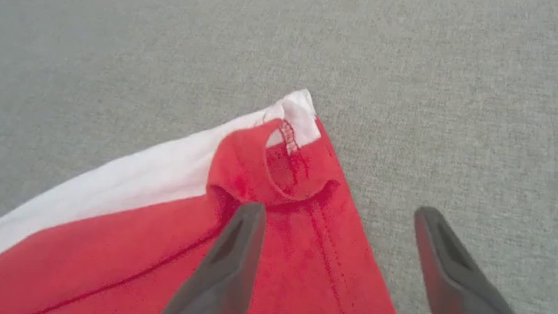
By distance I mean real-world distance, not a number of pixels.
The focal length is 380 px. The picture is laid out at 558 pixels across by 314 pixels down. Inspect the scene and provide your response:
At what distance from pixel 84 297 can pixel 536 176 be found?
18.5 cm

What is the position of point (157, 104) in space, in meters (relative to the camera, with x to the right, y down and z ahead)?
(-0.066, -0.028, 0.220)

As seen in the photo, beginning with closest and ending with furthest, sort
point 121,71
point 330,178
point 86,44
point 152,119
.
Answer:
point 330,178 → point 152,119 → point 121,71 → point 86,44

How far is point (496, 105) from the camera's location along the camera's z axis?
16.1cm

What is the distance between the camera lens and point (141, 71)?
0.792 ft

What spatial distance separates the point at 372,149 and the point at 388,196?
0.081 ft

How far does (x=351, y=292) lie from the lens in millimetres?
130

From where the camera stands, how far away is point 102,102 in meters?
0.23

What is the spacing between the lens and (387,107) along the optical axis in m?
0.18

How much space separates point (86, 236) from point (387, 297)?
0.12m

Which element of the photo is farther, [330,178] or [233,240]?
[330,178]

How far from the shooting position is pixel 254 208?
0.10m

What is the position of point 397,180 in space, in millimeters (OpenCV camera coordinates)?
(50, 10, 155)

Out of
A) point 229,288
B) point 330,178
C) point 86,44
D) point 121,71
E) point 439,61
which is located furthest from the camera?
point 86,44

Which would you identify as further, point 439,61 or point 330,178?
point 439,61

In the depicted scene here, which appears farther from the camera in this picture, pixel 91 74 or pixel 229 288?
pixel 91 74

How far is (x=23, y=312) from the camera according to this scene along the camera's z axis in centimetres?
15.4

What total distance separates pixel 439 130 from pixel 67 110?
8.28 inches

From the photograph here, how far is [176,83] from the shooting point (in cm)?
22.6

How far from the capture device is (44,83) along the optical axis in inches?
10.32

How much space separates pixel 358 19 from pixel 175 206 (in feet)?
0.47

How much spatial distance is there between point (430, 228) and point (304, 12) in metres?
0.18

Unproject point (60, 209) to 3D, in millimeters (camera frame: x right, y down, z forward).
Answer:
(-101, 25, 188)
